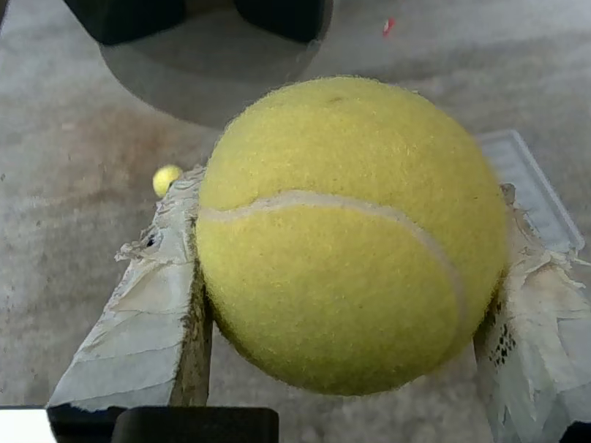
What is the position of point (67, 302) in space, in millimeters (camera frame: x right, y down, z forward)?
(-393, 139, 812)

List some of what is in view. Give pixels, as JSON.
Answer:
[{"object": "yellow-green tennis ball", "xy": [353, 235]}]

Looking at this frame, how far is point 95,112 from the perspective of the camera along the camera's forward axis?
105.5 centimetres

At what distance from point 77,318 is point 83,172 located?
0.321 meters

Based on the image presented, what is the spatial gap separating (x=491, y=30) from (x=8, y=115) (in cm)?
114.4

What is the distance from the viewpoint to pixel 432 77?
102.1cm

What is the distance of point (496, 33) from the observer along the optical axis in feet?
3.547

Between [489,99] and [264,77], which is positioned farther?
[264,77]

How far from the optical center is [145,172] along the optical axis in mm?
950

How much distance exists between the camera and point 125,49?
1.170m

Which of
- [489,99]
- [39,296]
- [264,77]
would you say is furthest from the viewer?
[264,77]

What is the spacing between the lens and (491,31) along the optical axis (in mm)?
1089

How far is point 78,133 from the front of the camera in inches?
40.40

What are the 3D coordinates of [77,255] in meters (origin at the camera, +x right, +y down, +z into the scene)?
(-0.400, 0.062, 0.861)

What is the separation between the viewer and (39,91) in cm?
111.7

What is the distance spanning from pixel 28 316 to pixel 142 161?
0.358 m

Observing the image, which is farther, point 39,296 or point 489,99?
point 489,99

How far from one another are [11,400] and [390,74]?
94.0 centimetres
